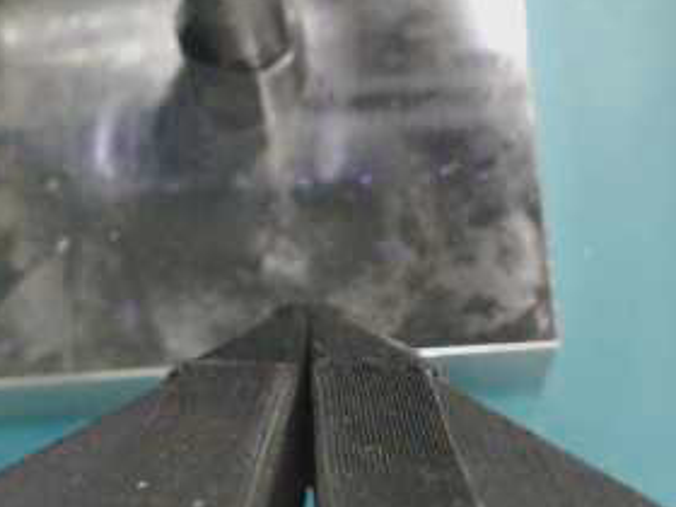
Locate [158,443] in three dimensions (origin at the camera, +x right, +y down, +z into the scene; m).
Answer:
(-0.013, 0.014, 0.110)

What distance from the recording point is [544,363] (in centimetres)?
23.3

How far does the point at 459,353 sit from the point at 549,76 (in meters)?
0.06

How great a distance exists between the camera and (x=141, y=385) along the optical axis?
231mm

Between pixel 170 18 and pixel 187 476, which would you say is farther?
pixel 170 18

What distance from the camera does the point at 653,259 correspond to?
0.830 ft

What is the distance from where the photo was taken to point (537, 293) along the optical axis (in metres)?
0.23

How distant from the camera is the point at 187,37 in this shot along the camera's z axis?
8.85 inches

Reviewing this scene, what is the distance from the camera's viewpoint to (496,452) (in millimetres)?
108

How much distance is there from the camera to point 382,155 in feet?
0.78

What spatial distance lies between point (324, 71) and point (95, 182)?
0.04 m

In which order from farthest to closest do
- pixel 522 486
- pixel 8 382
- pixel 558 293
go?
pixel 558 293, pixel 8 382, pixel 522 486

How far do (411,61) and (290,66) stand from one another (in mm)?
21

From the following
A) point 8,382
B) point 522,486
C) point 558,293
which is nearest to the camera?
point 522,486

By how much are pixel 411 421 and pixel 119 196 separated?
0.423 feet

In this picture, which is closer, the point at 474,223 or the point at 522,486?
the point at 522,486

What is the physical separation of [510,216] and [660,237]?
1.35 inches

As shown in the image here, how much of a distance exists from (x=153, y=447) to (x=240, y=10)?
11.6 centimetres

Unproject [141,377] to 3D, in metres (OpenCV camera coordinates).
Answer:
(-0.029, 0.019, 0.229)

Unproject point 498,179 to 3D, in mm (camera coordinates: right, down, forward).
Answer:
(25, -11, 236)

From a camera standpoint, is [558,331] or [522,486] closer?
[522,486]

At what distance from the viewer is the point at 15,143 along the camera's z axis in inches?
9.50

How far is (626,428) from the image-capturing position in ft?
0.80
